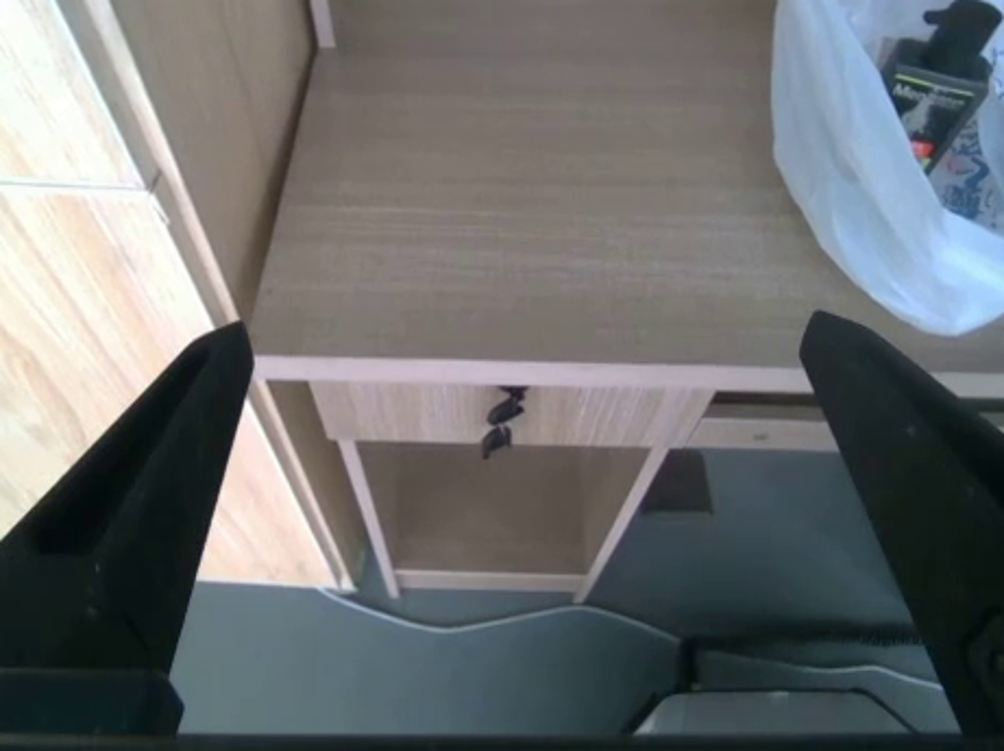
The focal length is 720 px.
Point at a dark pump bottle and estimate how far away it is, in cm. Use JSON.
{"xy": [933, 68], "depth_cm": 46.2}
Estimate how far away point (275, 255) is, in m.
0.50
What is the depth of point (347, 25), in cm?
64.2
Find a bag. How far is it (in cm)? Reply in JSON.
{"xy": [959, 242], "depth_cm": 39.3}
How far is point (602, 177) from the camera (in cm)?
54.3
